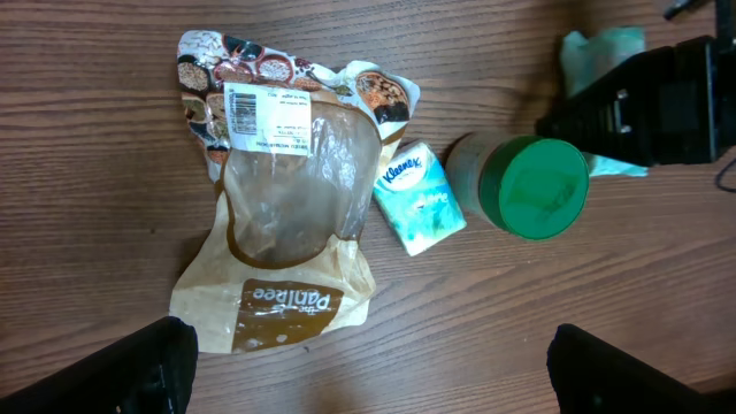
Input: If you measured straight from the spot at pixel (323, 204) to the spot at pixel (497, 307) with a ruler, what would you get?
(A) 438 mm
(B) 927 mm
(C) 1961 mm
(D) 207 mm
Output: (D)
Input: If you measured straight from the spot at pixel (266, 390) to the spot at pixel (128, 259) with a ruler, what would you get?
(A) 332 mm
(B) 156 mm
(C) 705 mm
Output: (B)
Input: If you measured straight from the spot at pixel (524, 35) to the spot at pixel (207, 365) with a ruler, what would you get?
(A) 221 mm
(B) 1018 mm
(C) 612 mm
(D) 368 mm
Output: (D)
